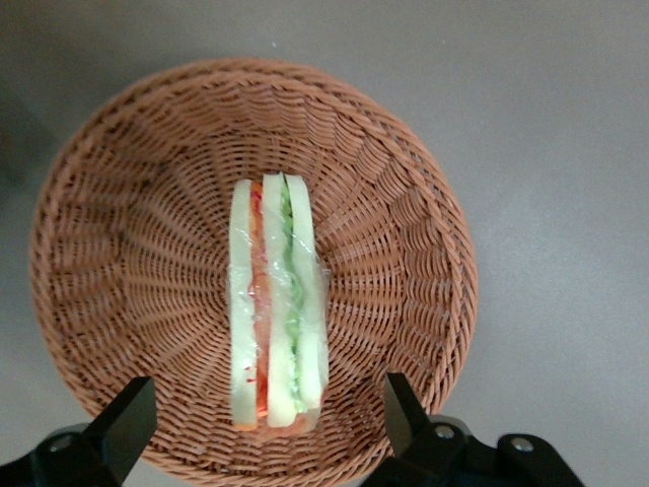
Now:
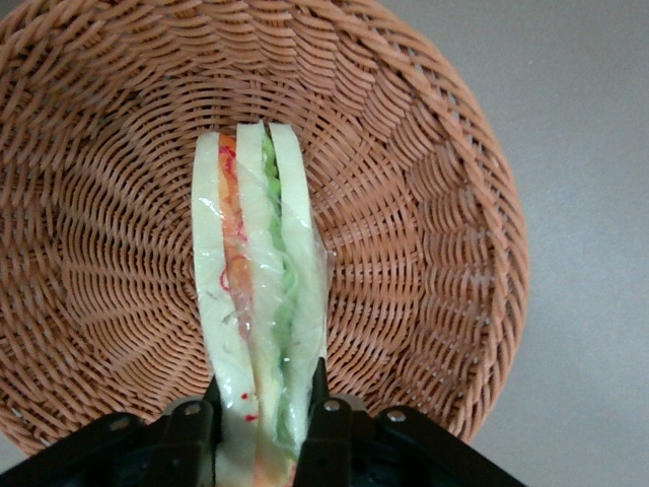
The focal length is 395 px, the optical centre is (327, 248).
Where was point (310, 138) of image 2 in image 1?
[317, 181]
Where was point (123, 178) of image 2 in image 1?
[174, 211]
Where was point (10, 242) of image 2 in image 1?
[89, 261]
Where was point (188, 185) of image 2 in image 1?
[224, 217]
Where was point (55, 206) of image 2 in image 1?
[120, 233]
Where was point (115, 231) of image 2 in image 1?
[167, 252]
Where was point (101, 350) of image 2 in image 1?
[152, 345]
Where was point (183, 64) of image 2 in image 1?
[221, 127]
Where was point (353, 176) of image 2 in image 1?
[349, 209]
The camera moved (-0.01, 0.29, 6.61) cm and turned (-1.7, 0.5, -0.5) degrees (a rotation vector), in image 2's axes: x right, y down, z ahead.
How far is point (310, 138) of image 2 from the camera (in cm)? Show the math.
In image 1: (317, 181)
Lens distortion: small
Without the rotation = (317, 181) rotated by (1.7, -0.5, 0.5) degrees = (314, 169)
Disparity in y = 169 - 138 = 31 px
Pixels from centre = 169 - 248 = -79 px
Depth = (focal length * move down - pixels from centre * move ahead) / disparity = (395 * 0.29 - (-79) * 6.61) / 31 = (114.55 - (-522.19)) / 31 = 636.74 / 31 = 20.5 cm
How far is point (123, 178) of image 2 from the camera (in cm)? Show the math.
In image 1: (174, 211)
Lens distortion: small
Without the rotation = (174, 211) rotated by (1.7, -0.5, 0.5) degrees = (170, 198)
Disparity in x = 170 - 123 = 47 px
Pixels from centre = 170 - 327 = -157 px
Depth = (focal length * move right - pixels from centre * move ahead) / disparity = (395 * (-0.01) - (-157) * 6.61) / 47 = (-3.95 - (-1037.77)) / 47 = 1033.82 / 47 = 22.0 cm
